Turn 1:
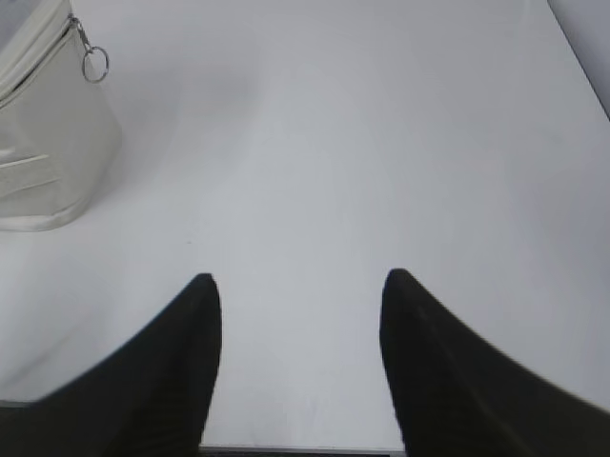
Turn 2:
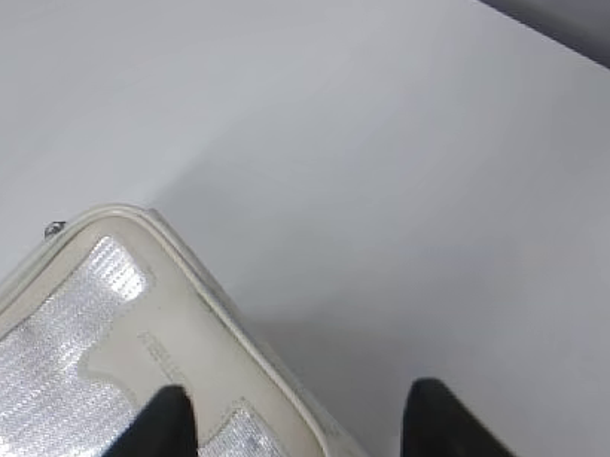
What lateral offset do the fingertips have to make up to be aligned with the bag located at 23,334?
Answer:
To be in line with the bag located at 23,334, the fingertips should slide 11.6 cm left.
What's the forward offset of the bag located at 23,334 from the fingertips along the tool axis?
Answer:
The remaining forward travel before the fingers are even with the bag located at 23,334 is 18.4 cm.
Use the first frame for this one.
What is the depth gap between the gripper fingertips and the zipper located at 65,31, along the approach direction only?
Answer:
In the gripper's forward direction, the gap from the tips to the zipper located at 65,31 measures 27.0 cm.
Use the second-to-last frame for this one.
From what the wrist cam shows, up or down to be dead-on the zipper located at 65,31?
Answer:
Per the wrist feed, pointing the jaws at the zipper located at 65,31 needs a move up.
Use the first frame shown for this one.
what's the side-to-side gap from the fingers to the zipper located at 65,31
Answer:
The lateral offset of the zipper located at 65,31 from the gripper fingertips is 16.7 cm left.
